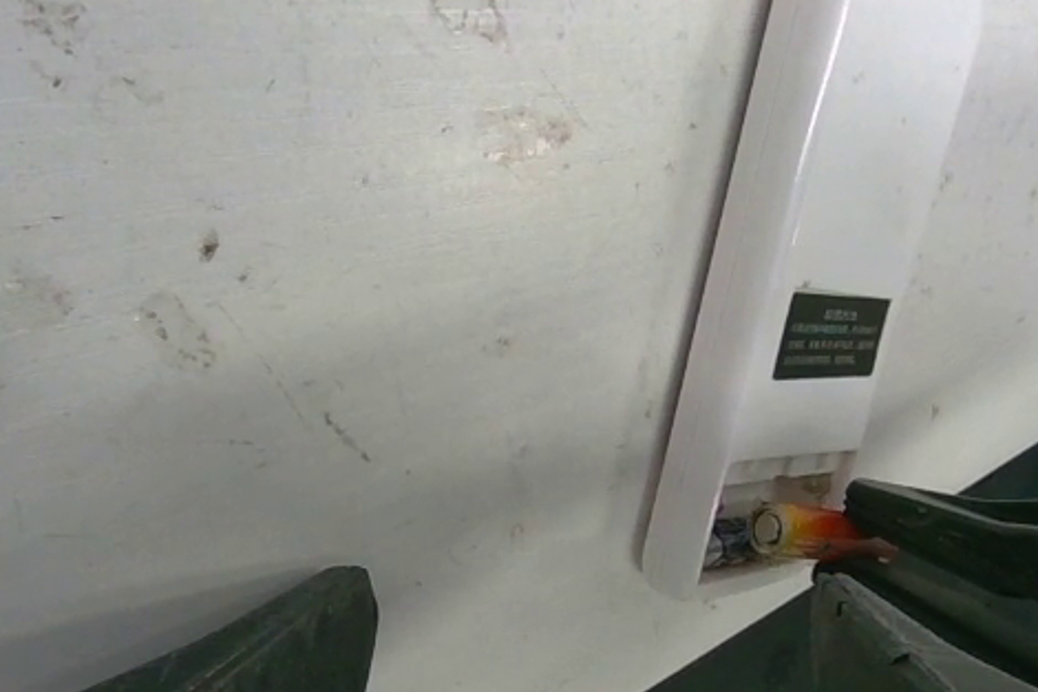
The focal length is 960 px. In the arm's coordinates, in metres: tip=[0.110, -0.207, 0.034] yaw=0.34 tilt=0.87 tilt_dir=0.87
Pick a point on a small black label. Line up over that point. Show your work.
Small black label: pixel (831, 328)
Where the gripper would land: (479, 522)
Error right in the image: about 0.075 m
Error up in the image: about 0.022 m
Image right, in the arm's axes = (cos(yaw), sin(yaw)) = (cos(0.34), sin(0.34)) = (0.943, 0.333)
Image up, in the arm's axes = (-sin(yaw), cos(yaw)) = (-0.333, 0.943)
Move = error right * image right + error up * image up = 0.075 * (0.943, 0.333) + 0.022 * (-0.333, 0.943) = (0.063, 0.046) m
Goal = tip + move = (0.110, -0.207) + (0.063, 0.046) = (0.173, -0.161) m
Distance to move = sqrt(0.063^2 + 0.046^2) = 0.078 m
Lined up already (within 0.02 m)? 0.078 >= 0.02, so no
